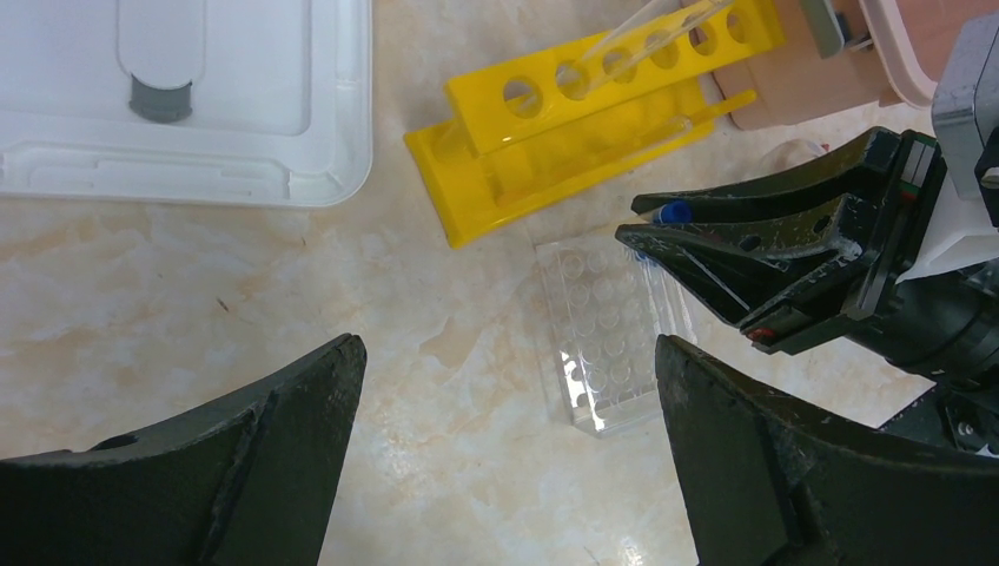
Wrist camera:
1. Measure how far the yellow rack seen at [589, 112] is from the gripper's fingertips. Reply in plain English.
From the end effector fingertips to the yellow rack seen at [589, 112] it is 16.9 cm.
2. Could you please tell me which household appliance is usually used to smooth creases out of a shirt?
An iron
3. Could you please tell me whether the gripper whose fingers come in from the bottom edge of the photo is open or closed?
Open
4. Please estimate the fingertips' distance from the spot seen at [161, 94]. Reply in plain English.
From the end effector fingertips to the spot seen at [161, 94] it is 25.2 cm.
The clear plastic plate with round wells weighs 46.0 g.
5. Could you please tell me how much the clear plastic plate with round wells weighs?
46.0 g
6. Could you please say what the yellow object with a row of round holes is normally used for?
Holding test tubes
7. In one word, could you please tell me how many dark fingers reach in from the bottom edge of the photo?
Two
